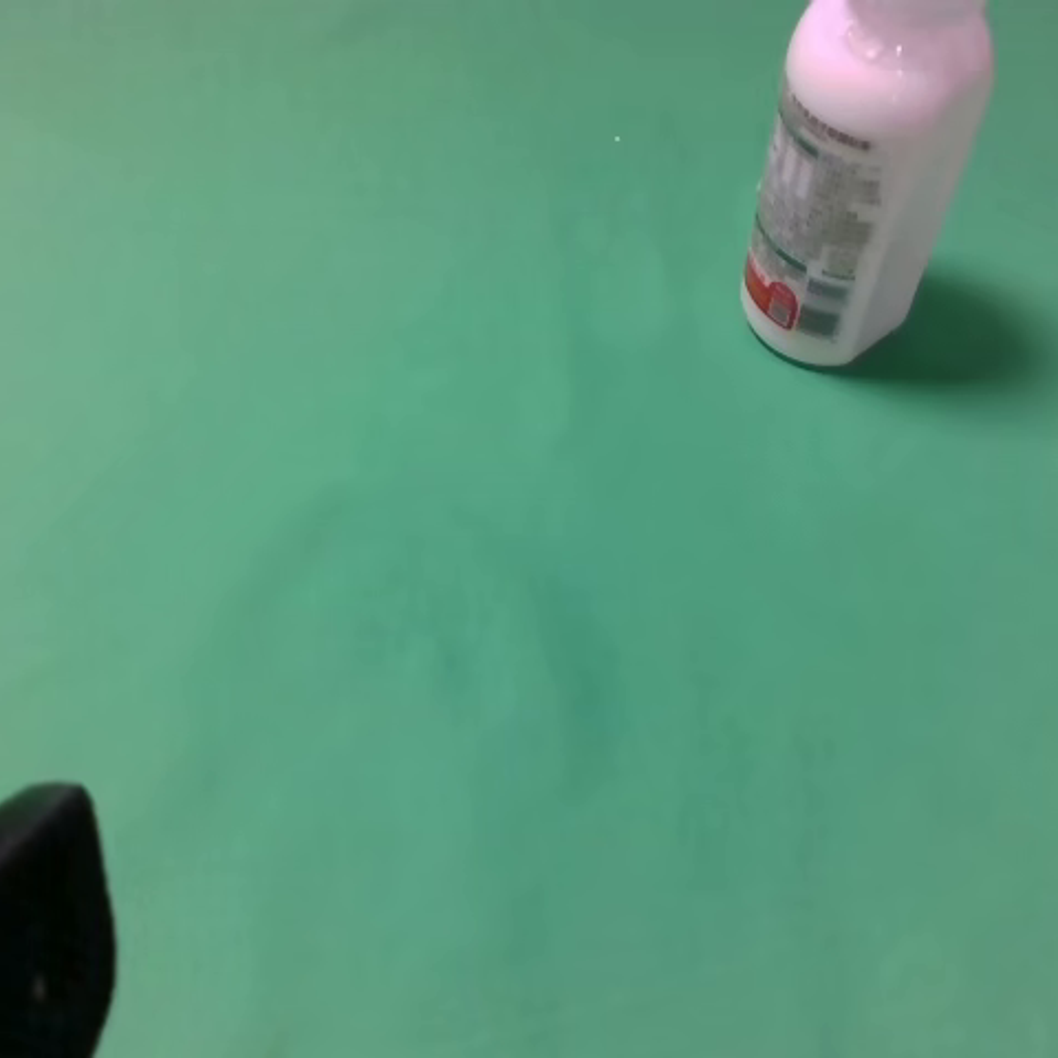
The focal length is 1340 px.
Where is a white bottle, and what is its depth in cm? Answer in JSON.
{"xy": [887, 87], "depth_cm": 35.5}
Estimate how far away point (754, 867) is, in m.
0.36
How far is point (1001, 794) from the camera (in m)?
0.37
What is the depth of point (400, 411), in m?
0.44
